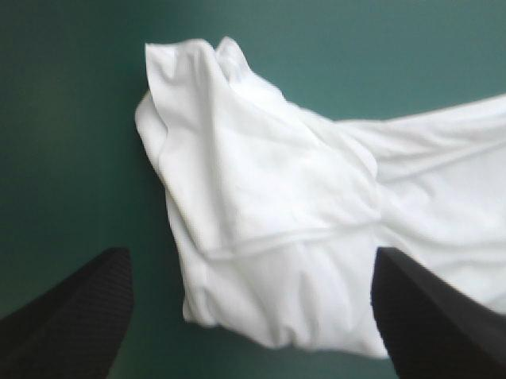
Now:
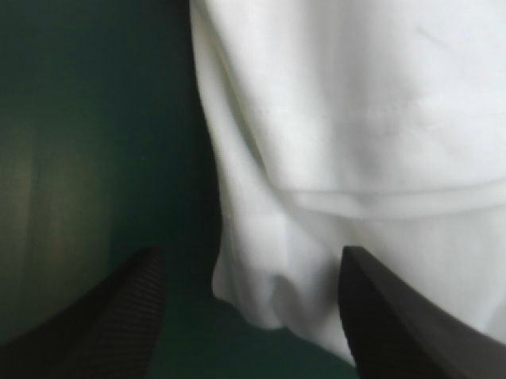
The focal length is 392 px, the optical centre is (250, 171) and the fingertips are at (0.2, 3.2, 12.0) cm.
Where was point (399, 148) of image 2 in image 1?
[237, 228]
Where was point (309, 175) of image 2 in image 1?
[212, 244]
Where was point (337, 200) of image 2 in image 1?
[224, 252]
